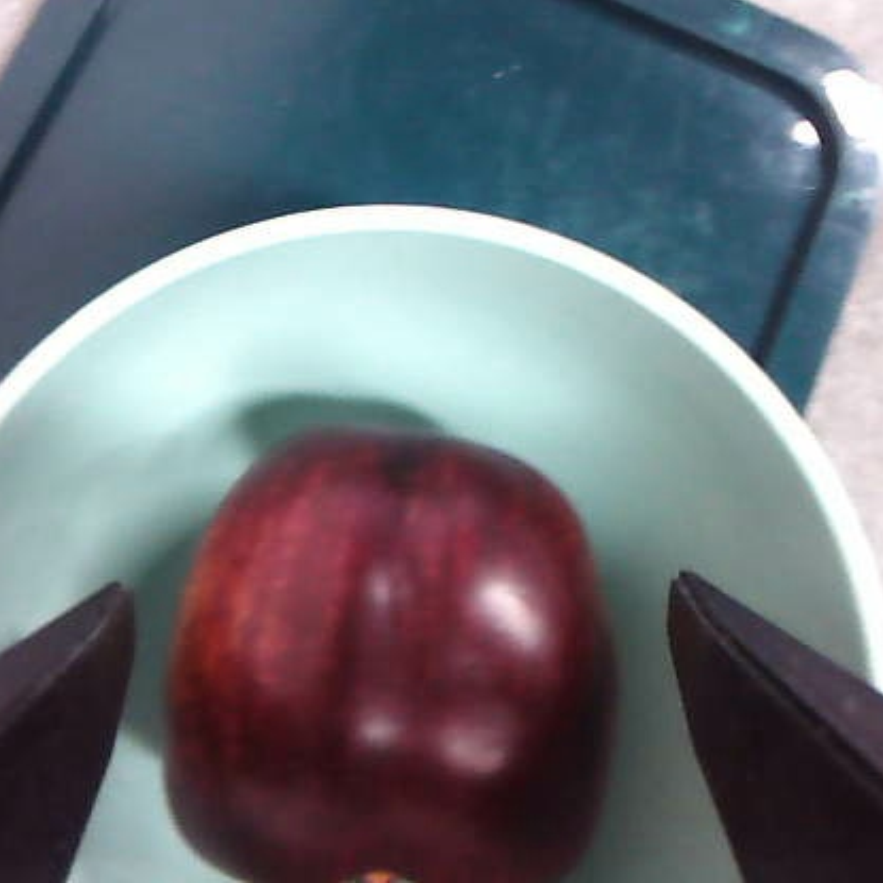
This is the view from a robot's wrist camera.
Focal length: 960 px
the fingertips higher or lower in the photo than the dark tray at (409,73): lower
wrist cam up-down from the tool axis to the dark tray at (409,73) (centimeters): up: 5.9
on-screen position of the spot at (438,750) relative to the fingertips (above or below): below
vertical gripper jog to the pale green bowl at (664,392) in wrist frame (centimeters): up: 1.9
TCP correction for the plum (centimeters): left: 0.3 / down: 0.5
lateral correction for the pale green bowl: right
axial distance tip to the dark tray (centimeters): 10.0
